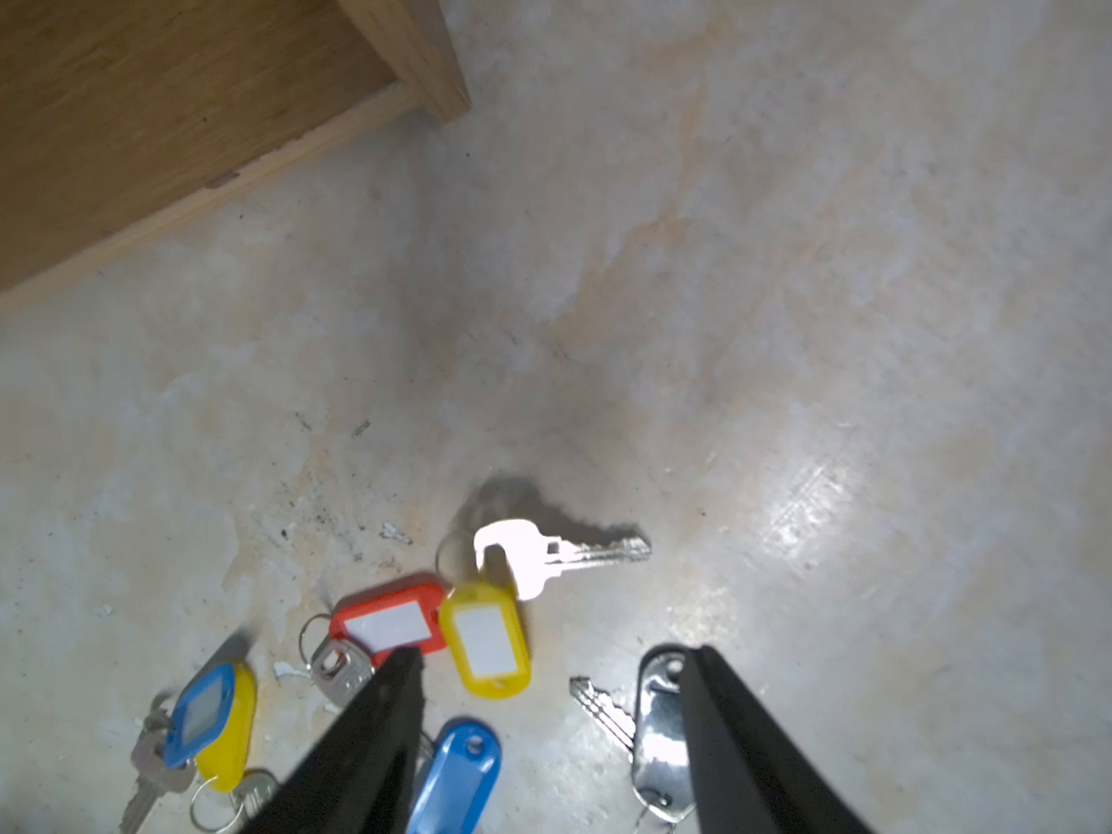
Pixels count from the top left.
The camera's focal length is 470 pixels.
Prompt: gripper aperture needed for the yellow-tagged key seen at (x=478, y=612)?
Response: roughly 2.3 centimeters

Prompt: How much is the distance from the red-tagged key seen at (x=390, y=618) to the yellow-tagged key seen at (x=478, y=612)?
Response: roughly 4.1 centimeters

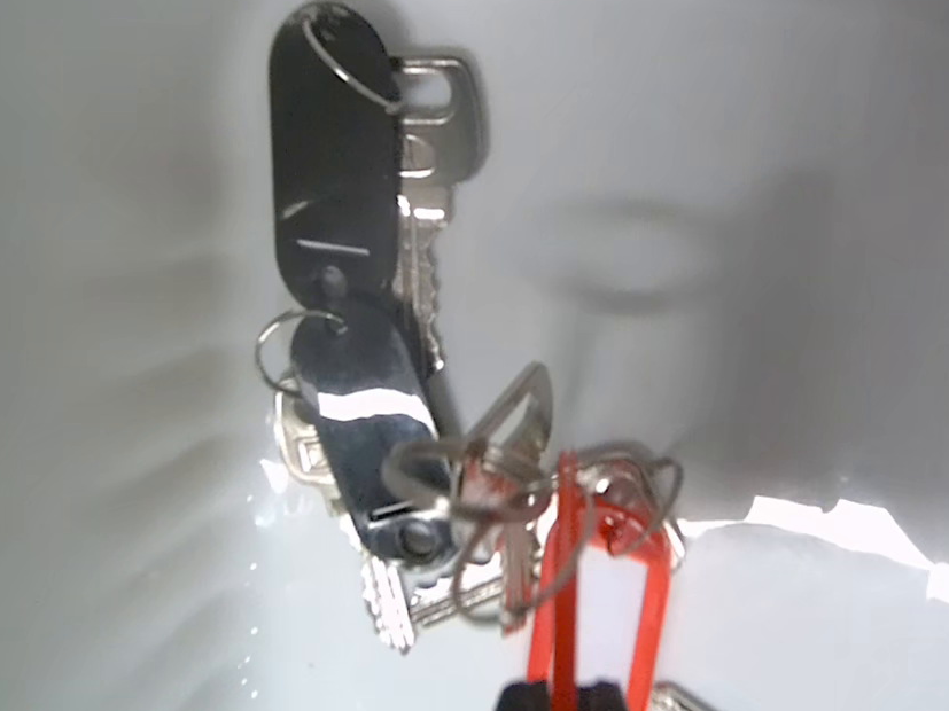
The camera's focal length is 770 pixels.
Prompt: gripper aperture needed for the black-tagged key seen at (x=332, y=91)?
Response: roughly 2.1 centimeters

